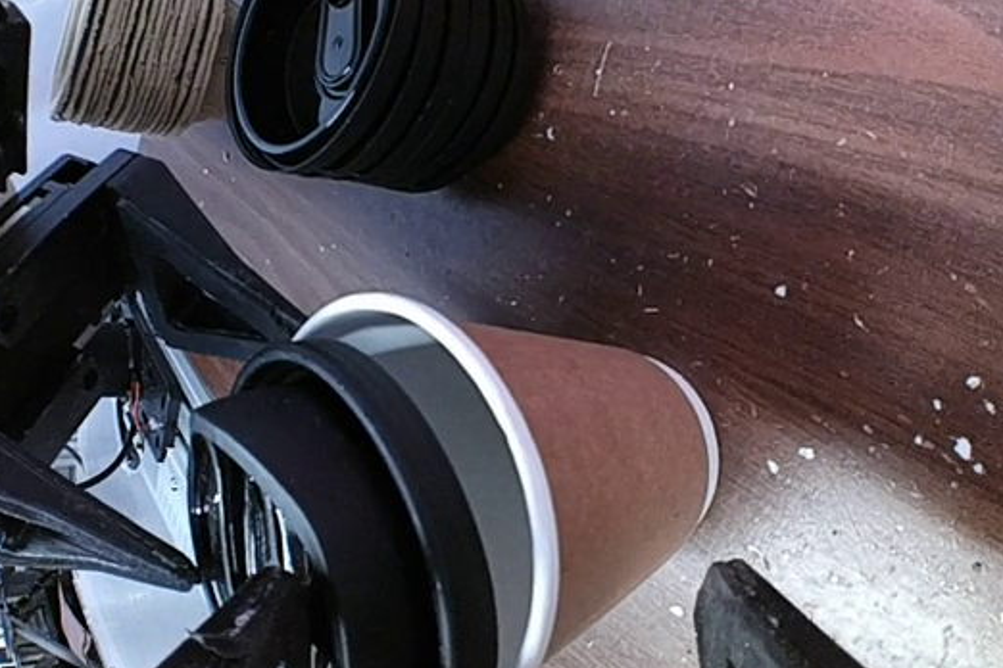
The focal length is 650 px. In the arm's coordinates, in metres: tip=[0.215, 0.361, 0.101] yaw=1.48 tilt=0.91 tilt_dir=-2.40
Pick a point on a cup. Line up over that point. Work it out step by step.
Cup: at (583, 452)
Where the gripper would land: (502, 604)
Offset right in the picture ≈ 0.003 m
Offset up in the picture ≈ 0.023 m
Picture right, in the arm's axes = (cos(yaw), sin(yaw)) = (cos(1.48), sin(1.48)) = (0.091, 0.996)
Picture up, in the arm's axes = (-sin(yaw), cos(yaw)) = (-0.996, 0.091)
Move = offset right * picture right + offset up * picture up = 0.003 * (0.091, 0.996) + 0.023 * (-0.996, 0.091) = (-0.023, 0.005) m
Goal = tip + move = (0.215, 0.361) + (-0.023, 0.005) = (0.192, 0.366) m
Length of the move = sqrt((-0.023)^2 + 0.005^2) = 0.024 m
Lined up already (within 0.02 m)? 0.024 >= 0.02, so no
